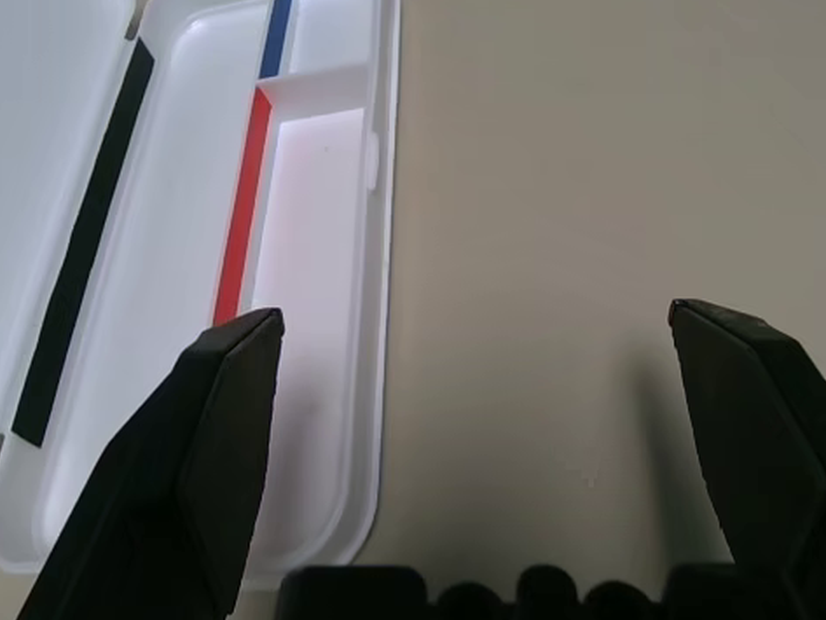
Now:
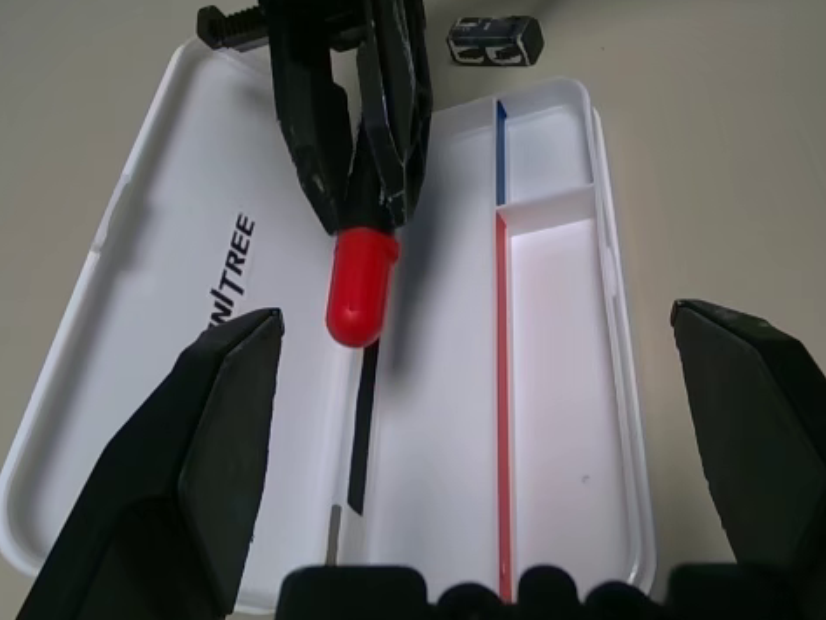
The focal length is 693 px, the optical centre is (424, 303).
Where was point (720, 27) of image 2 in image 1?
out of view
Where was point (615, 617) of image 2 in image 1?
on the gripper
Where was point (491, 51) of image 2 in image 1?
out of view
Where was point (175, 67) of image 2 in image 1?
out of view
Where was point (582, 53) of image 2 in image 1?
out of view
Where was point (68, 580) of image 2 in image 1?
on the gripper
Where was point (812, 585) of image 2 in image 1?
on the gripper
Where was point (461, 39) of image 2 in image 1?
out of view
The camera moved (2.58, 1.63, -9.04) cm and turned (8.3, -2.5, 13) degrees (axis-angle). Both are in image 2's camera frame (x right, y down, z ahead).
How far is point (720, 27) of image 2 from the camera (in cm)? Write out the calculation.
In image 1: out of view, so can't triangulate
Depth: about 28.0 cm
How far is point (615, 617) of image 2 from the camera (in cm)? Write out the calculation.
In image 1: it moves with the camera, so can't triangulate
Depth: about 6.0 cm
